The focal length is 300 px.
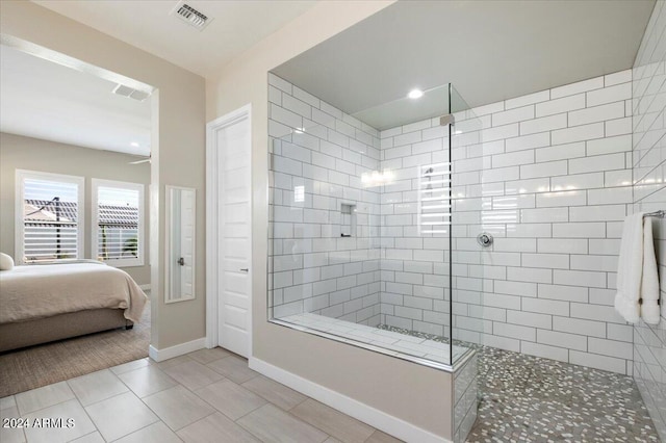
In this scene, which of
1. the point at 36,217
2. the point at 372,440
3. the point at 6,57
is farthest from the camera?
the point at 36,217

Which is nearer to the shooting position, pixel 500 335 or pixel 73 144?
pixel 500 335

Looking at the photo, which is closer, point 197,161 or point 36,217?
point 197,161

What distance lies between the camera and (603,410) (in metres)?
1.82

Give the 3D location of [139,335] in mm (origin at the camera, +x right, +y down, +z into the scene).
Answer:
(-2215, 1307, 3402)

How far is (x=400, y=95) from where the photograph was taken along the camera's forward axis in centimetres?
276

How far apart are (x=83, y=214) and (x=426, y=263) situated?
597cm

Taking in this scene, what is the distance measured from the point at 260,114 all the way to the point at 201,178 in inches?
39.4

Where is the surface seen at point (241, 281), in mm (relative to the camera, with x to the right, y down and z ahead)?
(-857, 563, 2791)

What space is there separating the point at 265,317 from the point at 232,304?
64 centimetres

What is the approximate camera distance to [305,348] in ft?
7.03

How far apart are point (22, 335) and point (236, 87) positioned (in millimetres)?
3224

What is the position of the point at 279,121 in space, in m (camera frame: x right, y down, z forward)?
(-0.46, -0.86, 2.53)

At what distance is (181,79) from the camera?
2895 mm

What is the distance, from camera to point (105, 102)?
359cm

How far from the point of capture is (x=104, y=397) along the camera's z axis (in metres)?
2.08

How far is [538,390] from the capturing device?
6.72ft

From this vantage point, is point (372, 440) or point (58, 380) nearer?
point (372, 440)

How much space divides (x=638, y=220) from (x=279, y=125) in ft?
7.93

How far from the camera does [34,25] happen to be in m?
2.07

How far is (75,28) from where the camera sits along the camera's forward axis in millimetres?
2248

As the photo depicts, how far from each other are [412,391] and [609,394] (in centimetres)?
147

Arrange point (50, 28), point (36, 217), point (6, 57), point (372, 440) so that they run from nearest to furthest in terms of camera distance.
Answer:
point (372, 440), point (50, 28), point (6, 57), point (36, 217)
